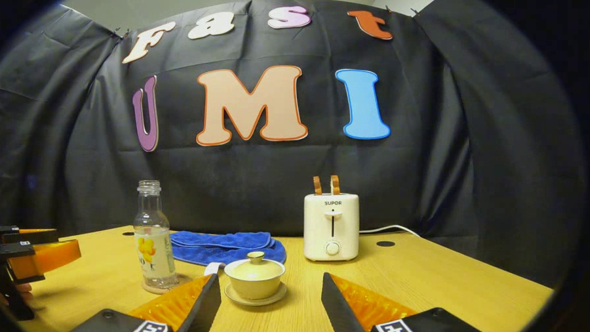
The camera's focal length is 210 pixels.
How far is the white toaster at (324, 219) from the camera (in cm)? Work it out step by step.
True size: about 12.9 cm
Edge pixels: (303, 219), (359, 219)
Size in pixels = 359 - 303 = 56 px
Depth = focal length * true size / size in pixels = 210 * 12.9 / 56 = 48.4 cm
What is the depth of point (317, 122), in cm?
66.3
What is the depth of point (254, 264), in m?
0.288
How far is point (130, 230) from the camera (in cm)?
68.4
